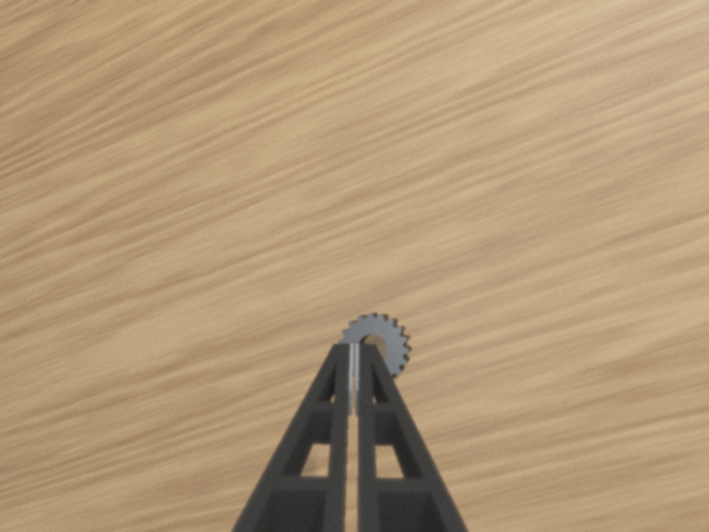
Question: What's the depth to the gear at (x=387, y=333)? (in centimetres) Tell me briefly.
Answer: The estimated depth of the gear at (x=387, y=333) from the camera is 16.4 centimetres.

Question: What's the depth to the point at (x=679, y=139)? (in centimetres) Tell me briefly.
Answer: The estimated depth of the point at (x=679, y=139) from the camera is 15.8 centimetres.

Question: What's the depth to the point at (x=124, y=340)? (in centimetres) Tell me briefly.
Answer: The estimated depth of the point at (x=124, y=340) from the camera is 19.9 centimetres.

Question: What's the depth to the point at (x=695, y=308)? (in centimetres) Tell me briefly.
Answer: The estimated depth of the point at (x=695, y=308) from the camera is 15.3 centimetres.

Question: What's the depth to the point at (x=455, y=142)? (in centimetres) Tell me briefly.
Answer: The estimated depth of the point at (x=455, y=142) from the camera is 17.4 centimetres.

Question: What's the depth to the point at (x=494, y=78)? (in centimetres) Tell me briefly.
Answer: The estimated depth of the point at (x=494, y=78) from the camera is 17.2 centimetres.

